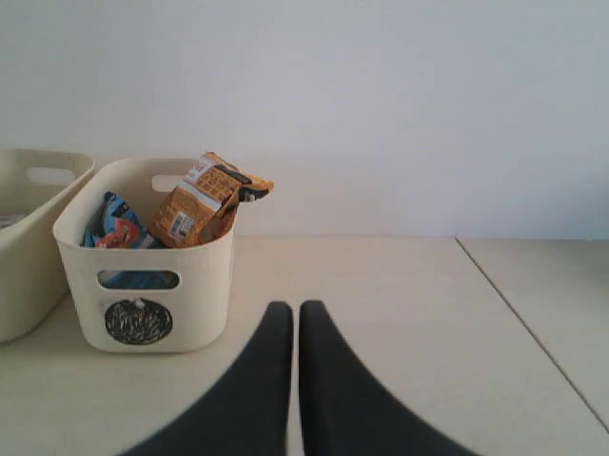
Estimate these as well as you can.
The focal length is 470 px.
Q1. Is point x=62, y=25 nearer to the point the photo was taken from than point x=572, y=181?
A1. Yes

Q2. Need depth of point x=583, y=19 from the camera.
A2. 63.9 centimeters

Q3. Estimate how far from the lens point x=299, y=53 is.
A3. 63.2 centimeters

Q4. Let me know the depth of point x=161, y=111.
A4. 65.5 centimeters

Q5. Find the distance between point x=42, y=32 and the camera.
A5. 59.7 centimeters

Q6. If I'm looking through this camera, how far away is point x=262, y=157?
A6. 69.8 centimeters

Q7. Measure point x=42, y=32 to point x=161, y=111, straight line.
A7. 16.8 centimeters

